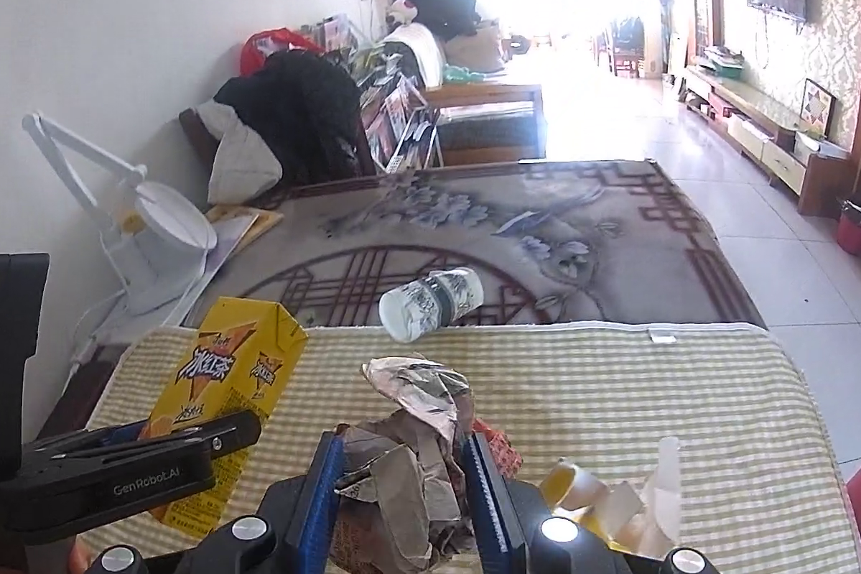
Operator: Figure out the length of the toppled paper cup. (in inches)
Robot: 4.1
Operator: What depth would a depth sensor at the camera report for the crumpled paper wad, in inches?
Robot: 4.3
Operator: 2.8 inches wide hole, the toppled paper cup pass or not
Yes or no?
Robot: Yes.
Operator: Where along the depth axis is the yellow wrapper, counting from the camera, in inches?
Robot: 7.2
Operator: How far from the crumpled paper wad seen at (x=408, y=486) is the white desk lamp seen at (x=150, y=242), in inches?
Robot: 24.4
